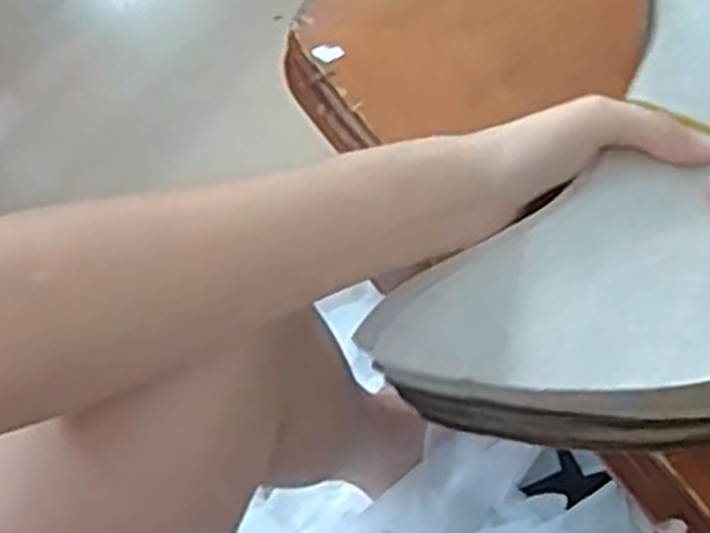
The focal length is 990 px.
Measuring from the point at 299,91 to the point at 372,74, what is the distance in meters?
0.053

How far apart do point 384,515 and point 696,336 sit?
0.437m

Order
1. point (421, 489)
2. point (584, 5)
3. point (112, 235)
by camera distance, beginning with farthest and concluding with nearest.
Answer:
point (421, 489) → point (584, 5) → point (112, 235)

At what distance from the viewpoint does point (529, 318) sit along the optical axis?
39.3 cm

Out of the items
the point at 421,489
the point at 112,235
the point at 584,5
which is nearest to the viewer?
the point at 112,235

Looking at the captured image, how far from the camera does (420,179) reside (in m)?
0.388

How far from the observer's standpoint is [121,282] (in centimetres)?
35.6

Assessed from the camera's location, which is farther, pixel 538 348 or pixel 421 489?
pixel 421 489

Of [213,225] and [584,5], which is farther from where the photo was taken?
[584,5]

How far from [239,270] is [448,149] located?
94 millimetres

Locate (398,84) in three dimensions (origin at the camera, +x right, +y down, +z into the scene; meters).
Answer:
(0.025, -0.102, 0.552)

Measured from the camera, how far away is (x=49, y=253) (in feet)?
1.151

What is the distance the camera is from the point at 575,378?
0.378 m

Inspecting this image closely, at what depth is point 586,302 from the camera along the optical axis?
0.388 metres

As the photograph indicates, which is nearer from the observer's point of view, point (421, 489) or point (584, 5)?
point (584, 5)

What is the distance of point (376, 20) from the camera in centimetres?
56.8

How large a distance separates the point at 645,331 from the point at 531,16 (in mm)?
255

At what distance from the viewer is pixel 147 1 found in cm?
115.8

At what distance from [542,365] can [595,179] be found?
81mm

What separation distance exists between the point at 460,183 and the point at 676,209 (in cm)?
9.0

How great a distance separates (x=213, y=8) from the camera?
1.166 m

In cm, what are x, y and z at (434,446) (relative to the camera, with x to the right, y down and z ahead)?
(6.3, 13.8, 76.8)

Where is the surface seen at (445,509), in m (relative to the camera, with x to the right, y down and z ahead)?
(0.070, 0.182, 0.750)
